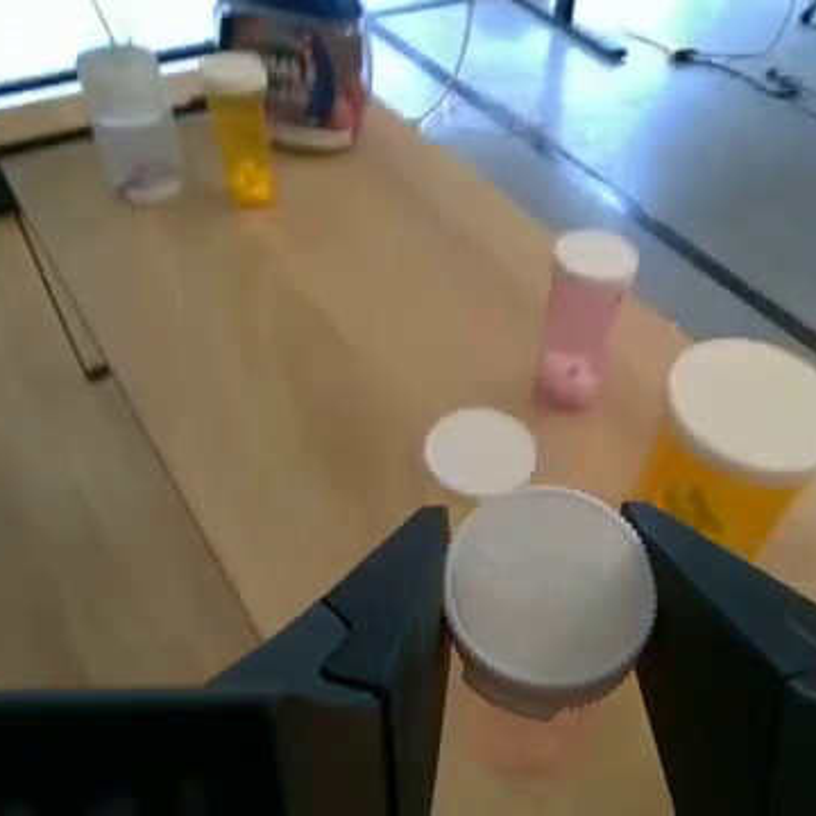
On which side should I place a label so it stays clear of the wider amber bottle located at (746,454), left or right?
left
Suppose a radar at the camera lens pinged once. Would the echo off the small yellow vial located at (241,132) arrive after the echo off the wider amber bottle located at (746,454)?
yes
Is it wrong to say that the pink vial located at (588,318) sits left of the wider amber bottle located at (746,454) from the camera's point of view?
no
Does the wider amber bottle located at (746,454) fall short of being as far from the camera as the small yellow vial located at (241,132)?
yes
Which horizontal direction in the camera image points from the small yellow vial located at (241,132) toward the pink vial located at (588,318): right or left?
right
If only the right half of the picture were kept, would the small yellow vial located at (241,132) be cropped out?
yes
